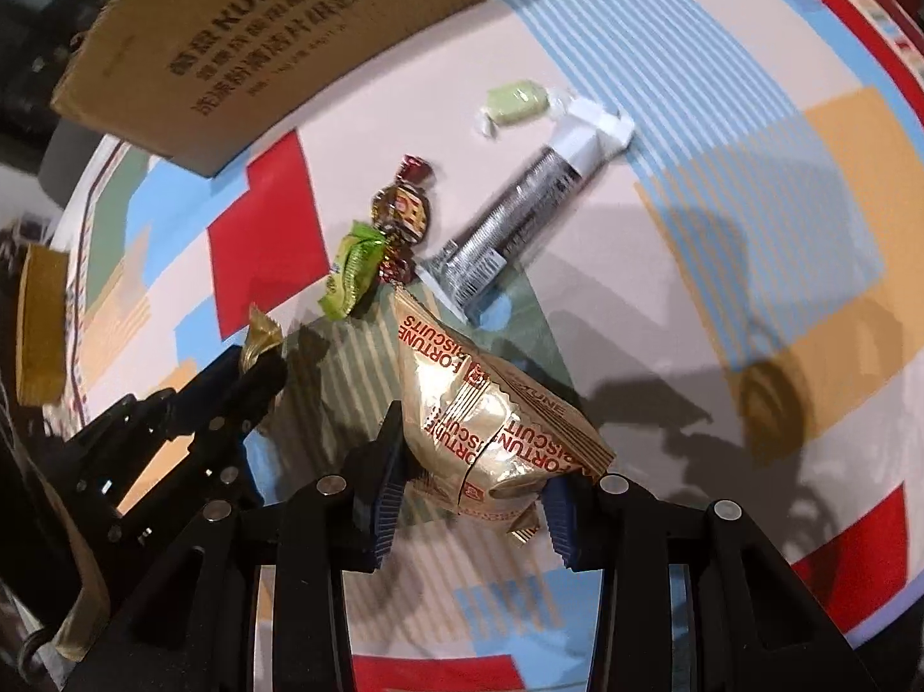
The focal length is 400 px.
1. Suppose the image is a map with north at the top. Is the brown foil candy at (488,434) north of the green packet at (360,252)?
no
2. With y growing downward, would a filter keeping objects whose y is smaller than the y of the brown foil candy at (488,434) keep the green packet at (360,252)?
yes
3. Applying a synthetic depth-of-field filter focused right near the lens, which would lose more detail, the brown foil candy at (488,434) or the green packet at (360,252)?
the green packet
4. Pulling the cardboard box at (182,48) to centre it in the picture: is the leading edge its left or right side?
right
